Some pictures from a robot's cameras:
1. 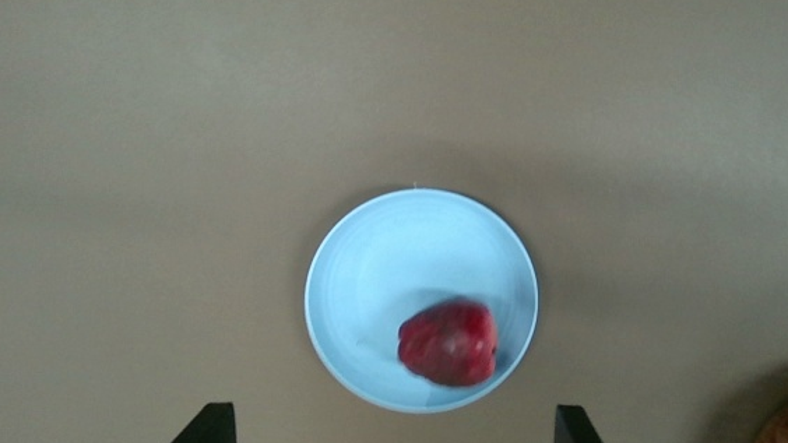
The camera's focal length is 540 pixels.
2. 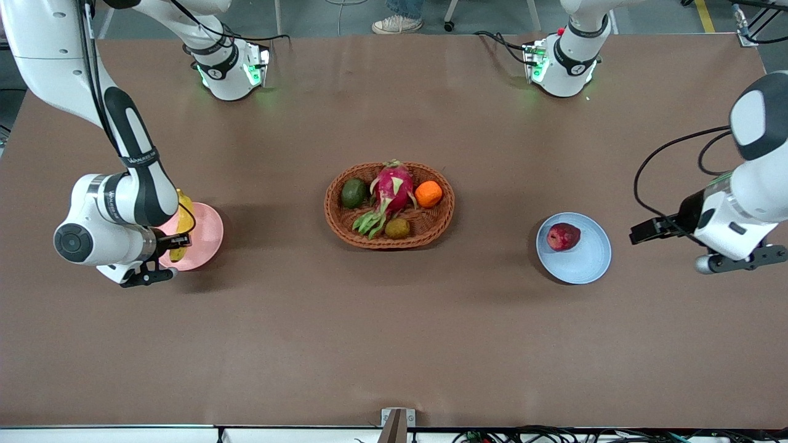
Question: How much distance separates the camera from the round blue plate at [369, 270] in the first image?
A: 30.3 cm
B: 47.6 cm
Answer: B

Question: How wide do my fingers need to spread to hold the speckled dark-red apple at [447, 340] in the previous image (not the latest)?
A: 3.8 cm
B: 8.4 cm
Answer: B

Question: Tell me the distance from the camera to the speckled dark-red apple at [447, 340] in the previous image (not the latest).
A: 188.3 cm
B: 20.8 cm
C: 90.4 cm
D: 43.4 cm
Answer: D

